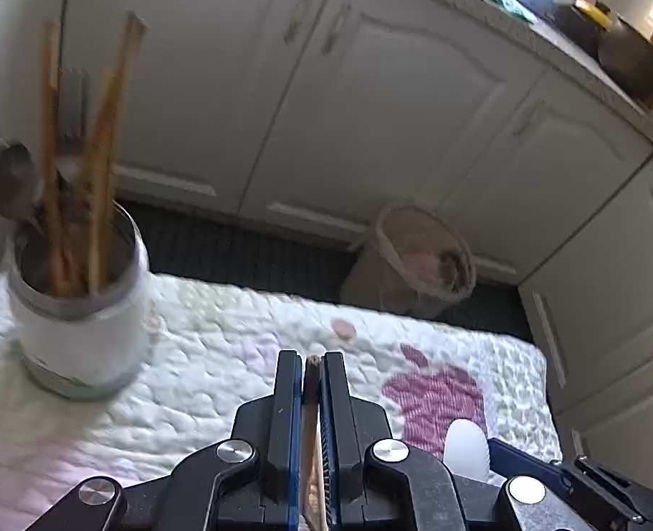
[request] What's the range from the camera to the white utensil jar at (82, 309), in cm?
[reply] Roughly 21.1 centimeters from the viewpoint.
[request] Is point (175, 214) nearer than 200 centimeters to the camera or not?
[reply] Yes
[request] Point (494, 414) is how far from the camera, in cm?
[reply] Roughly 43.3 centimeters.
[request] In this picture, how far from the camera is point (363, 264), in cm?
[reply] Maybe 102.0 centimeters.
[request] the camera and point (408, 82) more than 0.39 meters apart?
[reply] Yes
